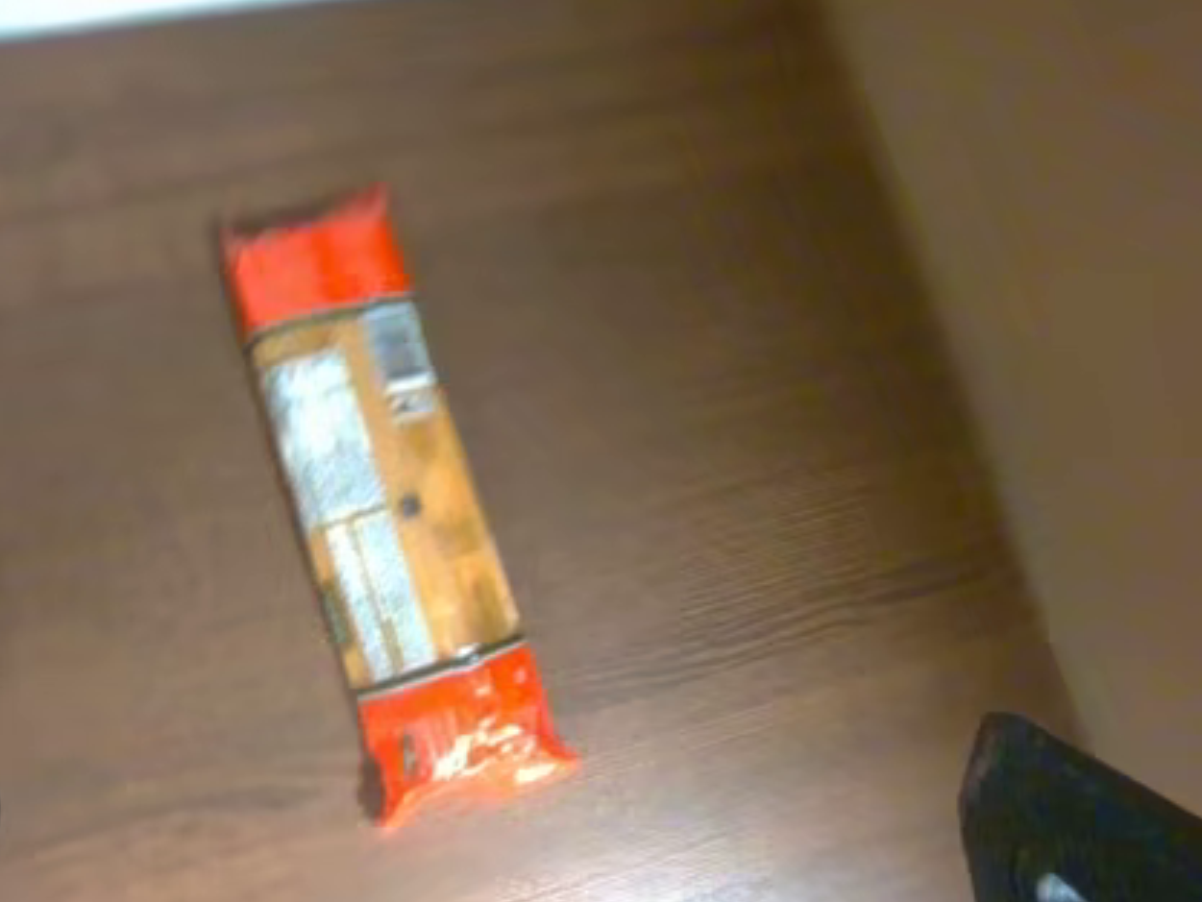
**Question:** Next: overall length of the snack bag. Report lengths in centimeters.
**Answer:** 28.8 centimeters

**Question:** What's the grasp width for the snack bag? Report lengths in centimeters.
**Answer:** 8.7 centimeters

